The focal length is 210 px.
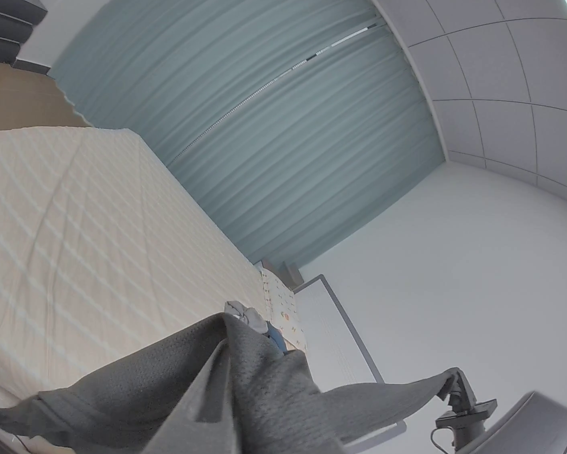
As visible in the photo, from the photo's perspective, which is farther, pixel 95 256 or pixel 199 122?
pixel 199 122

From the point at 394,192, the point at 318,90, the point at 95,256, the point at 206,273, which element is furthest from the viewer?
the point at 394,192

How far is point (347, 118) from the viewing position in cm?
179.7

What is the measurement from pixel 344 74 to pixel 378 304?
6.356ft

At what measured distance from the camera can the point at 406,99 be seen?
1837mm

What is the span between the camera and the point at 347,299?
167.8cm

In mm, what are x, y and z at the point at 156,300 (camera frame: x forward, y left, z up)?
(564, 403, -240)

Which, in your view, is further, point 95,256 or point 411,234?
point 411,234

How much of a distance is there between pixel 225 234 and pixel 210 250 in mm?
792

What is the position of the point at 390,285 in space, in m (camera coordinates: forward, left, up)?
(1.565, -0.860, -0.449)

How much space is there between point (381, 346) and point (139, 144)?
208.2 centimetres

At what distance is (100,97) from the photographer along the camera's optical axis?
1.195 metres

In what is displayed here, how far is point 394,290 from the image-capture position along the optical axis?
4.937 ft

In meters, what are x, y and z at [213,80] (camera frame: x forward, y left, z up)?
(1.419, 0.523, 1.205)

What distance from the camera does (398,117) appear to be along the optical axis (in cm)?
189.5

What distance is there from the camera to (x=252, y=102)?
5.147ft

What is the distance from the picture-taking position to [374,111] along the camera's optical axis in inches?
71.79

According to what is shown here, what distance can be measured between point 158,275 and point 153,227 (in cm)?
25.1

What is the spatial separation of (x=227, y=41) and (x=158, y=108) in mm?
809

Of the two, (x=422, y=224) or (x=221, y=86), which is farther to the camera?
(x=422, y=224)

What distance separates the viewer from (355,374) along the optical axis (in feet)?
3.758

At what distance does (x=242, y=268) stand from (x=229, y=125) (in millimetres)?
1179

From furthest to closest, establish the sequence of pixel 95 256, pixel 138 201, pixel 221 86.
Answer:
1. pixel 221 86
2. pixel 138 201
3. pixel 95 256
